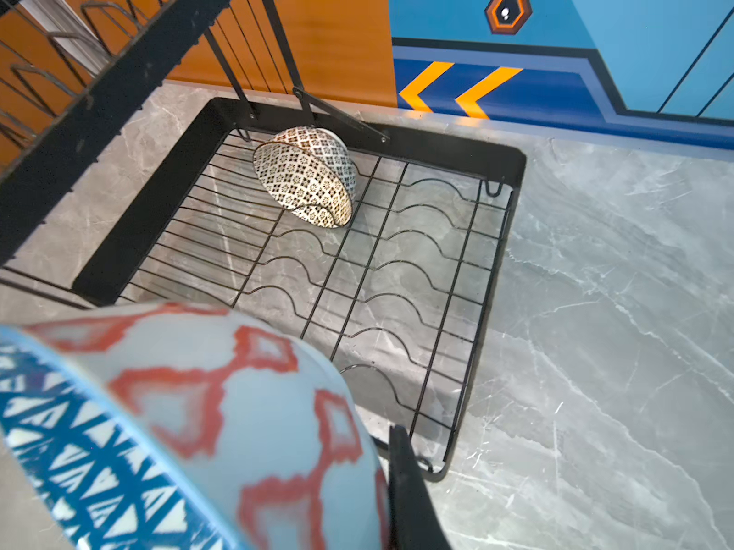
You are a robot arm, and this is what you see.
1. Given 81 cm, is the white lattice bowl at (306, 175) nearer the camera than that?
Yes.
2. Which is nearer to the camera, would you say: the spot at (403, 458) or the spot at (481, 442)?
spot at (403, 458)
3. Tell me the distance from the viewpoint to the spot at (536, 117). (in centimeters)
40.1
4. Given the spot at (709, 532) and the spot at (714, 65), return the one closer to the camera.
spot at (709, 532)
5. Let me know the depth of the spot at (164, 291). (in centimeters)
39.1
